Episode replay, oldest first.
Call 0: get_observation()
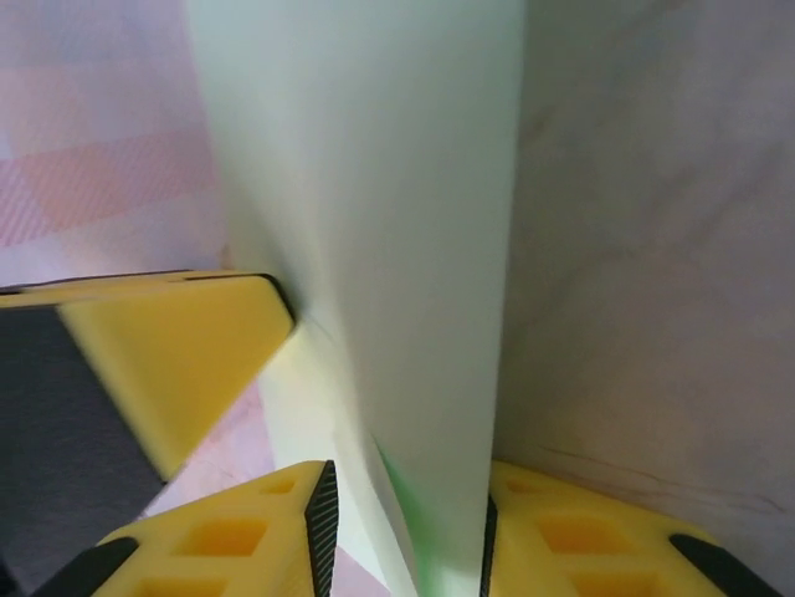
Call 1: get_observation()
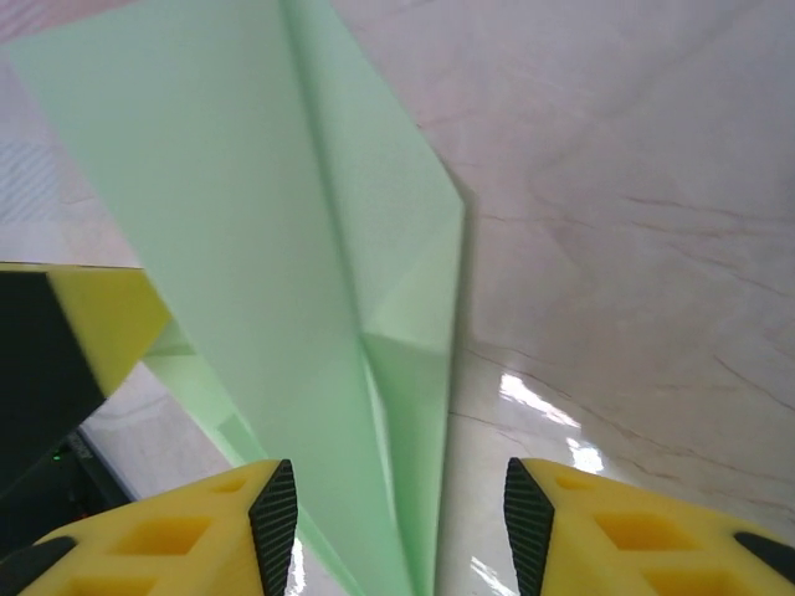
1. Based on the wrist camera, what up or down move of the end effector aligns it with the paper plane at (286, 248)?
Up: 2.2 cm.
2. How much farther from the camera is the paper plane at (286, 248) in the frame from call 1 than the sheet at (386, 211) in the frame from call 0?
6.4 cm.
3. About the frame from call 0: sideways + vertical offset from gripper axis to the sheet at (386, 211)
Left: 0.2 cm, up: 5.0 cm.
